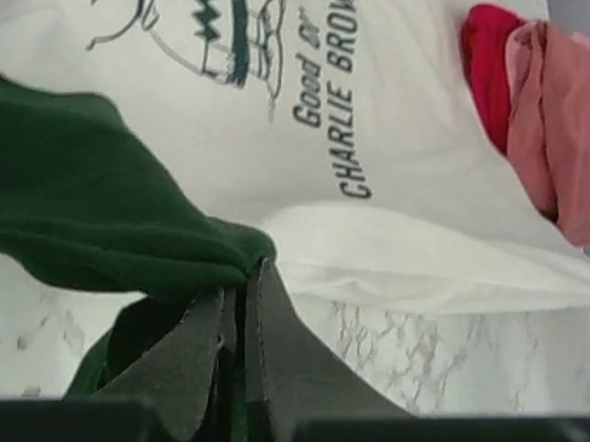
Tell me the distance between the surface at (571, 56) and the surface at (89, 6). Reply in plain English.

The distance is about 18.4 inches.

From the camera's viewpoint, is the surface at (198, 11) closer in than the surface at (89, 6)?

no

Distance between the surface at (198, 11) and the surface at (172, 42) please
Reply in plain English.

1.5 inches or so.

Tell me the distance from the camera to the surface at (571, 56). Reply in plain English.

I'd estimate 25.9 inches.

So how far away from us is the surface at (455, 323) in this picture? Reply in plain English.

Depth: 24.5 inches.

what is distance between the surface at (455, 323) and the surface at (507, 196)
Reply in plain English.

About 5.0 inches, straight-line.

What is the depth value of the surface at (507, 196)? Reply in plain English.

It's about 25.3 inches away.

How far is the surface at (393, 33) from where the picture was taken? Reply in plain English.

It's roughly 24.7 inches from the lens.

